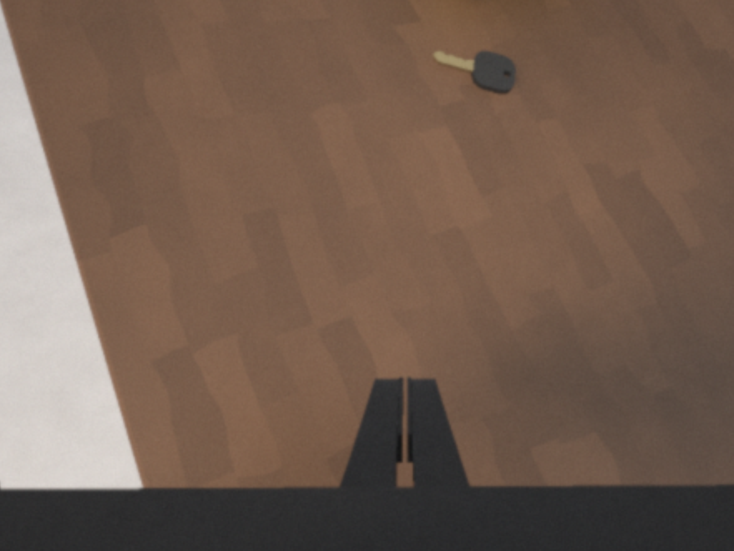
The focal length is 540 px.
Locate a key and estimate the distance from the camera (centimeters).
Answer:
(483,70), 25.4 centimeters

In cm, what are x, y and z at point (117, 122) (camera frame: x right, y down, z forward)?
(-9.7, -6.0, 22.1)

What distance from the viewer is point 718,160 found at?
263mm

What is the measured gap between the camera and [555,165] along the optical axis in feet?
0.81

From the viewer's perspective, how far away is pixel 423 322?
21.1 cm

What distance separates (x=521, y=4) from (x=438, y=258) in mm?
156

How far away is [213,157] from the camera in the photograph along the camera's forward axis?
0.22 meters

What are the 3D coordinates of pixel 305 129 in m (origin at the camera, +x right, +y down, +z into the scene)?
(-0.026, -0.063, 0.232)

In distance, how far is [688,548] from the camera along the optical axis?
0.05 meters

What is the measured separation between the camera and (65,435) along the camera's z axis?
77.3cm

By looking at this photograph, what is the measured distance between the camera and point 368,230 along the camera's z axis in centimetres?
22.1

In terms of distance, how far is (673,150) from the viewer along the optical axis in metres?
0.26
